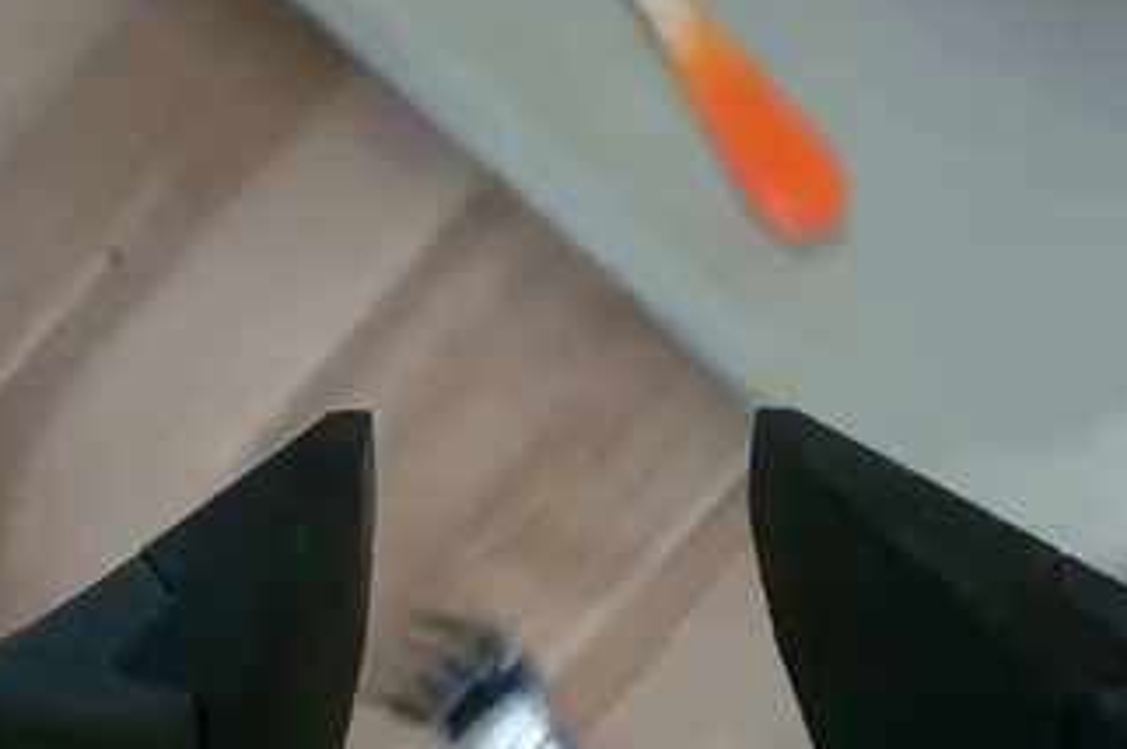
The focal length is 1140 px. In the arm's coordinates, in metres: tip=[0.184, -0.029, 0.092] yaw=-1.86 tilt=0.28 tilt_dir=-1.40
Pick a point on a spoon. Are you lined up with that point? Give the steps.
Spoon: at (771, 166)
Going straight down, the gripper lands at: (388, 247)
Gap right in the picture ≈ 0.077 m
Gap up in the picture ≈ 0.012 m
Picture right, in the arm's axes = (cos(yaw), sin(yaw)) = (cos(-1.86), sin(-1.86)) = (-0.285, -0.958)
Picture up, in the arm's axes = (-sin(yaw), cos(yaw)) = (0.958, -0.285)
Move = gap right × picture right + gap up × picture up = 0.077 × (-0.285, -0.958) + 0.012 × (0.958, -0.285) = (-0.010, -0.077) m
Goal = tip + move = (0.184, -0.029) + (-0.010, -0.077) = (0.174, -0.106) m
Length of the move = √((-0.010)² + (-0.077)²) = 0.078 m
Lined up (within 0.02 m)? 0.078 ≥ 0.02, so no
